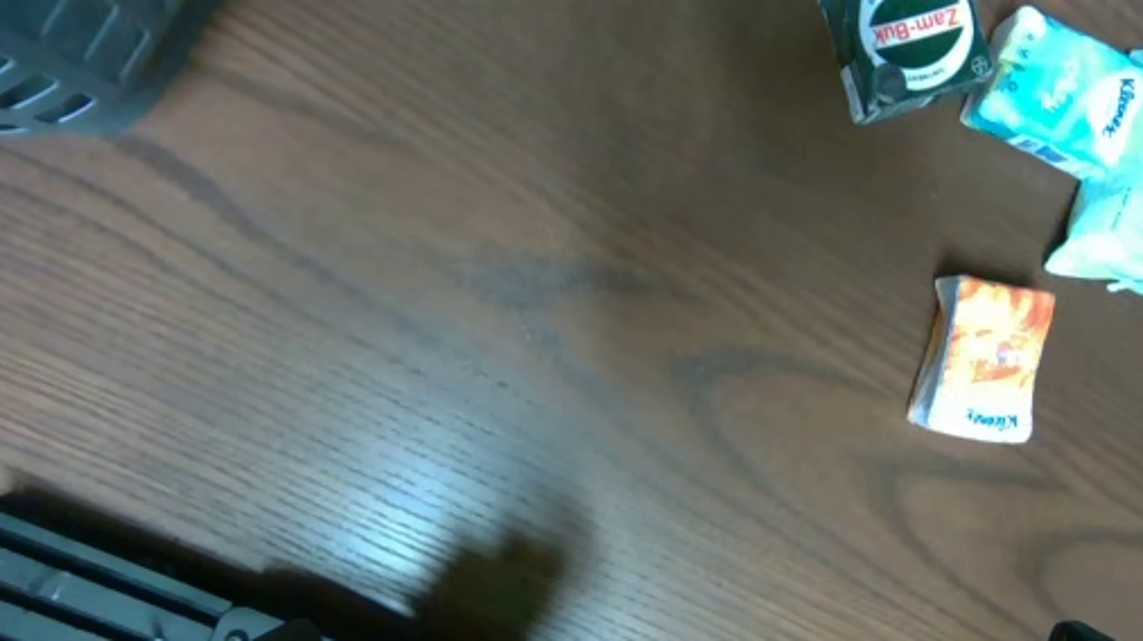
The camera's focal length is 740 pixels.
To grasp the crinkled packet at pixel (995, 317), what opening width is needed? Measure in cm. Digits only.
5
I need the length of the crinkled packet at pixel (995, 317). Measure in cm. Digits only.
7
